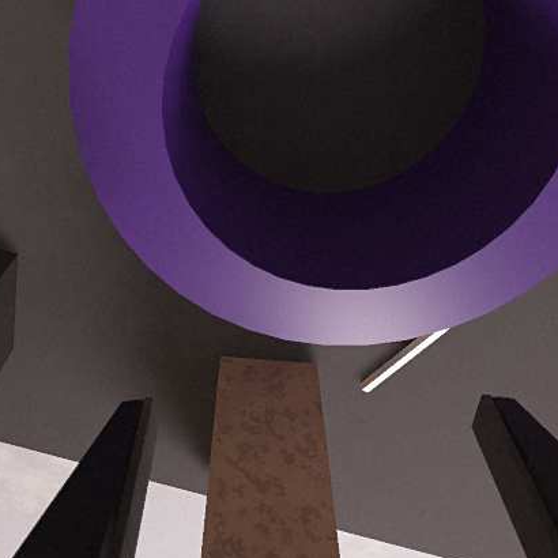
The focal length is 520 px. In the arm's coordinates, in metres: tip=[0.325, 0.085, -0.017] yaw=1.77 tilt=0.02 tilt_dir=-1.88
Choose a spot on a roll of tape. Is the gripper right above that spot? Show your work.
Roll of tape: at (482, 189)
Spot straight below the gripper: (304, 302)
Offset right in the image ≈ 0.042 m
Offset up in the image ≈ 0.020 m
Image right, in the arm's axes = (cos(yaw), sin(yaw)) = (cos(1.77), sin(1.77)) = (-0.198, 0.980)
Image up, in the arm's axes = (-sin(yaw), cos(yaw)) = (-0.980, -0.198)
Move = offset right · image right + offset up · image up = 0.042 · (-0.198, 0.980) + 0.020 · (-0.980, -0.198) = (-0.028, 0.037) m
Goal = tip + move = (0.325, 0.085) + (-0.028, 0.037) = (0.297, 0.122) m
Distance to move = √((-0.028)² + 0.037²) = 0.046 m
Lined up (within 0.02 m)? 0.046 ≥ 0.02, so no
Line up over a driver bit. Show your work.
Driver bit: at (398, 359)
Spot straight below the gripper: (304, 302)
Offset right in the image ≈ 0.040 m
Offset up in the image ≈ -0.062 m
Image right, in the arm's axes = (cos(yaw), sin(yaw)) = (cos(1.77), sin(1.77)) = (-0.198, 0.980)
Image up, in the arm's axes = (-sin(yaw), cos(yaw)) = (-0.980, -0.198)
Move = offset right · image right + offset up · image up = 0.040 · (-0.198, 0.980) + (-0.062) · (-0.980, -0.198) = (0.053, 0.051) m
Goal = tip + move = (0.325, 0.085) + (0.053, 0.051) = (0.378, 0.136) m
Distance to move = √(0.053² + 0.051²) = 0.074 m
Lined up before the move (within 0.02 m)? 0.074 ≥ 0.02, so no
